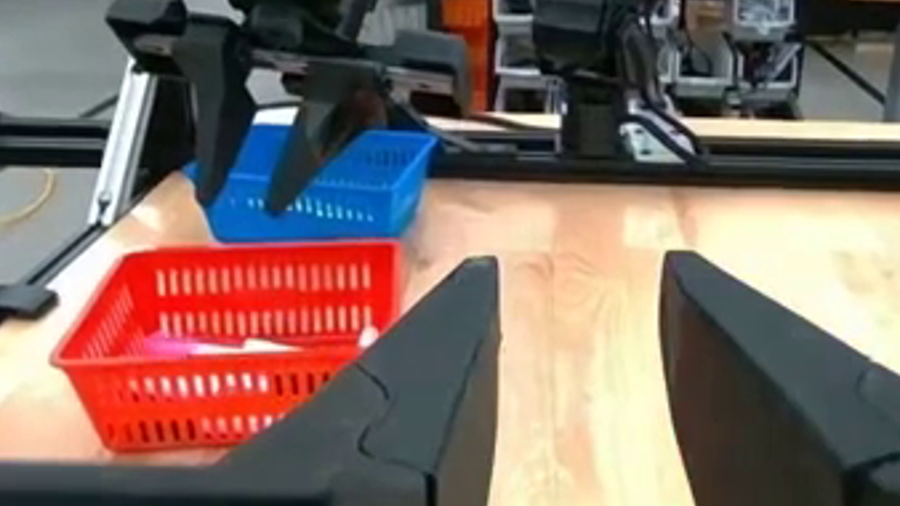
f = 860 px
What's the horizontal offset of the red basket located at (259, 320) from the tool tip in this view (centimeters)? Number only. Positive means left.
+13.8
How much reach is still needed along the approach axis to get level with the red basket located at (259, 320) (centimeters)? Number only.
31.2
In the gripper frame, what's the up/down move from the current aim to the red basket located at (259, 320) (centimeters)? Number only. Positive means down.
+20.5
